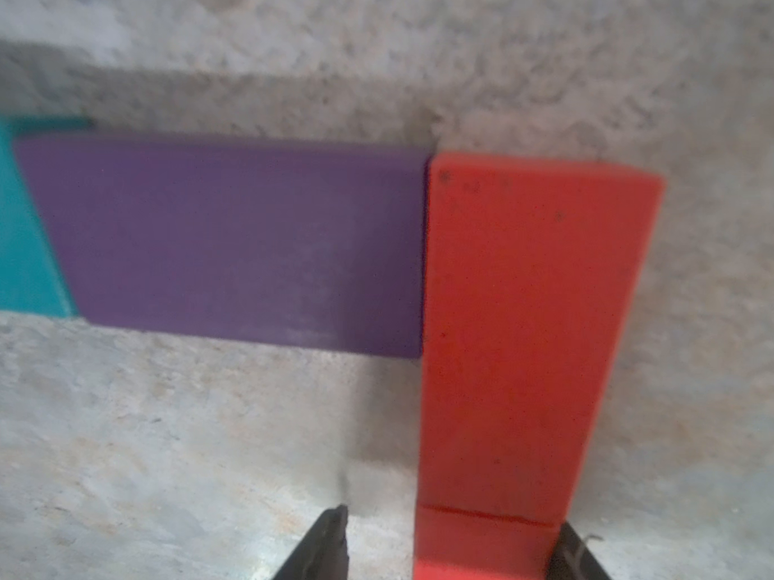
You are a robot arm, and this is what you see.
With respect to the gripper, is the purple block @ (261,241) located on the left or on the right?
Left.
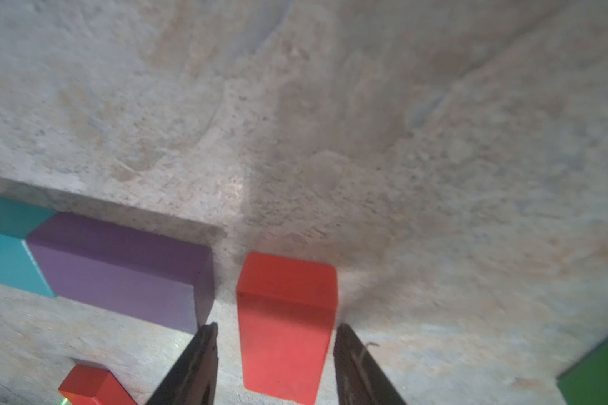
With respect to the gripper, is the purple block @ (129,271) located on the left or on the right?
Left.
